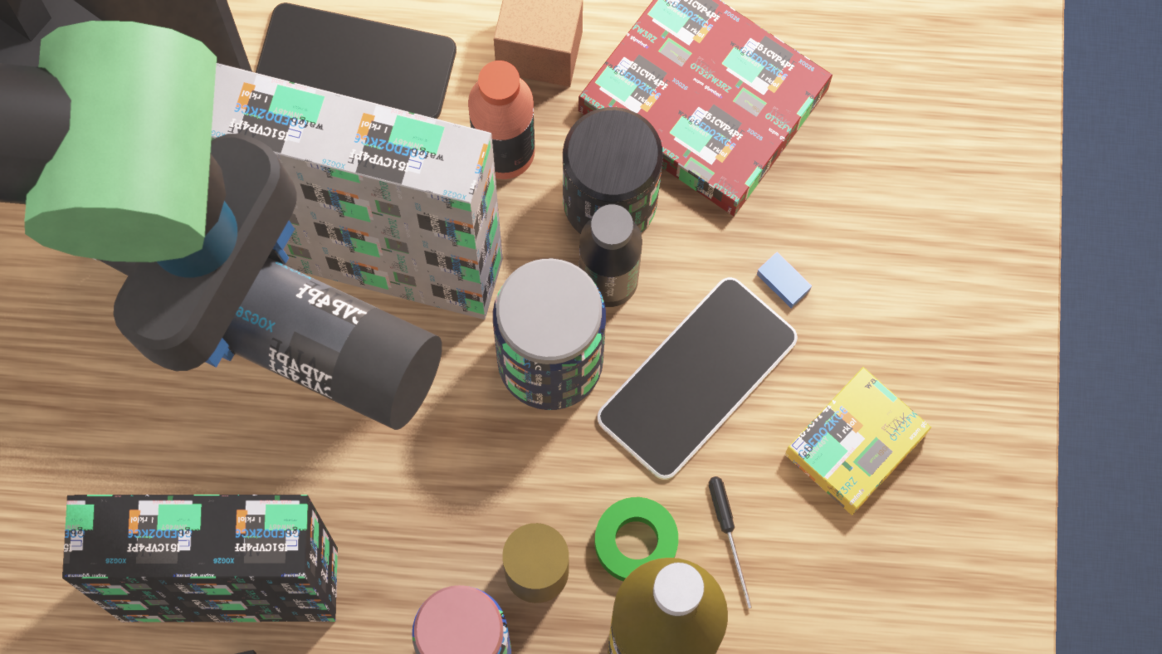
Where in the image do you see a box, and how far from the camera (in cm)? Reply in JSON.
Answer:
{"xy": [376, 190], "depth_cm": 147.5}

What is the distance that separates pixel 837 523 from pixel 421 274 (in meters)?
0.363

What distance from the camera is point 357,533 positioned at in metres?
1.671

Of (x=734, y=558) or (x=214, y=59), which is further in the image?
(x=734, y=558)

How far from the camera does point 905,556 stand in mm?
1669

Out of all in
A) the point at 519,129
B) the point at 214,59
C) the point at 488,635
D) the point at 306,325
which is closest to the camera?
the point at 214,59

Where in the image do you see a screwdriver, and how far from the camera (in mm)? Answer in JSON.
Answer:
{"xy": [727, 524], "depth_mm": 1663}

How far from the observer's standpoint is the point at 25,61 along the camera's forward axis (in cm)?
176.1

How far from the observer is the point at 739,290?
1.716 m

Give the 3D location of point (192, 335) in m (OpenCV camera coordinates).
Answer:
(-0.210, 0.005, 1.206)

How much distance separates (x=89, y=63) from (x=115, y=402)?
0.673 m

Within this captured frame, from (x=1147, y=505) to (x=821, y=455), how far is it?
80.8 centimetres

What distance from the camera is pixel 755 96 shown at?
68.20 inches

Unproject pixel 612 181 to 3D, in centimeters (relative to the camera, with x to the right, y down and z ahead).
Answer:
(2.3, -10.6, 163.1)

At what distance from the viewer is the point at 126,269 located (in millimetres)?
1331

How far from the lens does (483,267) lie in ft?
5.297

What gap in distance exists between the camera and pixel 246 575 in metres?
1.457

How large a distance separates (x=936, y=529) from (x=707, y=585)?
0.290 meters

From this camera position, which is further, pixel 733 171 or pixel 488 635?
pixel 733 171
